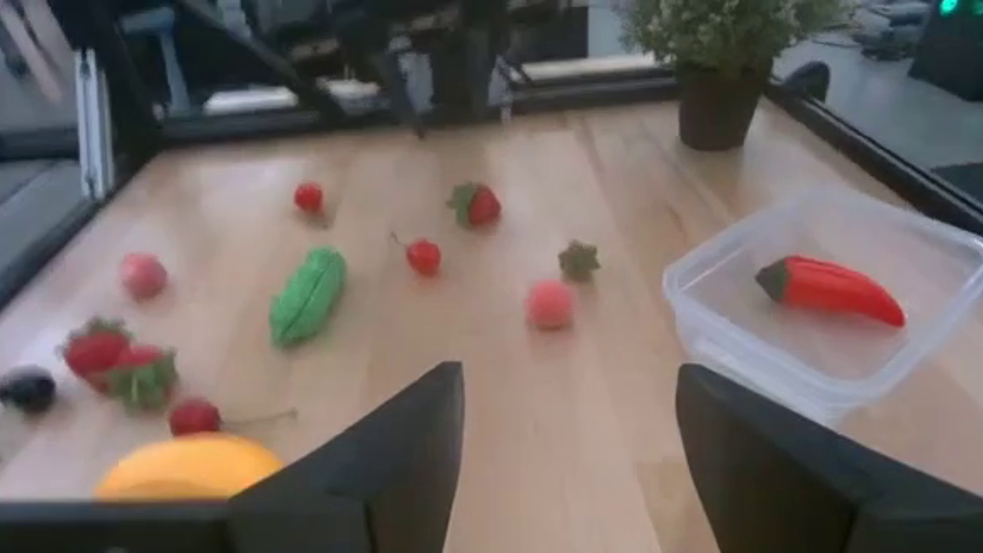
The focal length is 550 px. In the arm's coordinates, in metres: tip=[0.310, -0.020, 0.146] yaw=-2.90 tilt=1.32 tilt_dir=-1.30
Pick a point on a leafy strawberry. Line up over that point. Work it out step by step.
Leafy strawberry: pixel (94, 346)
Spot straight below the gripper: below the picture
Error right in the picture ≈ -0.281 m
Error up in the picture ≈ 0.173 m
Picture right, in the arm's axes = (cos(yaw), sin(yaw)) = (cos(-2.90), sin(-2.90)) = (-0.971, -0.239)
Picture up, in the arm's axes = (-sin(yaw), cos(yaw)) = (0.239, -0.971)
Move = error right · picture right + error up · picture up = -0.281 · (-0.971, -0.239) + 0.173 · (0.239, -0.971) = (0.314, -0.101) m
Target = tip + move = (0.310, -0.020) + (0.314, -0.101) = (0.624, -0.121) m
Distance to move = √(0.314² + (-0.101)²) = 0.330 m
Lined up to begin with (within 0.02 m)? 0.330 ≥ 0.02, so no
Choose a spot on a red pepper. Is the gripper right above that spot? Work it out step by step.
Red pepper: pixel (803, 282)
Spot straight below the gripper: below the picture
Error right in the picture ≈ 0.153 m
Error up in the picture ≈ 0.206 m
Picture right, in the arm's axes = (cos(yaw), sin(yaw)) = (cos(-2.90), sin(-2.90)) = (-0.971, -0.239)
Picture up, in the arm's axes = (-sin(yaw), cos(yaw)) = (0.239, -0.971)
Move = error right · picture right + error up · picture up = 0.153 · (-0.971, -0.239) + 0.206 · (0.239, -0.971) = (-0.099, -0.237) m
Target = tip + move = (0.310, -0.020) + (-0.099, -0.237) = (0.211, -0.257) m
Distance to move = √((-0.099)² + (-0.237)²) = 0.257 m
Lined up (within 0.02 m)? 0.257 ≥ 0.02, so no
